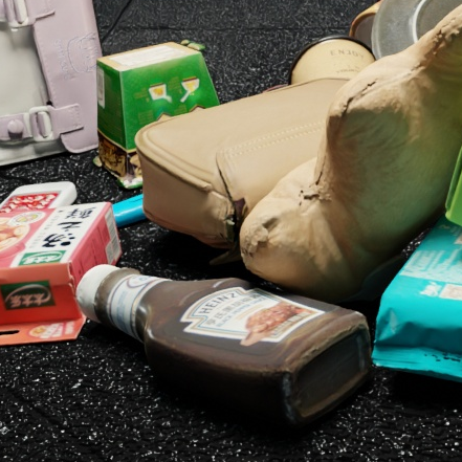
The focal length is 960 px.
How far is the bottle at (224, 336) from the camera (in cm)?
53.6
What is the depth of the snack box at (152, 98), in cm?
89.2
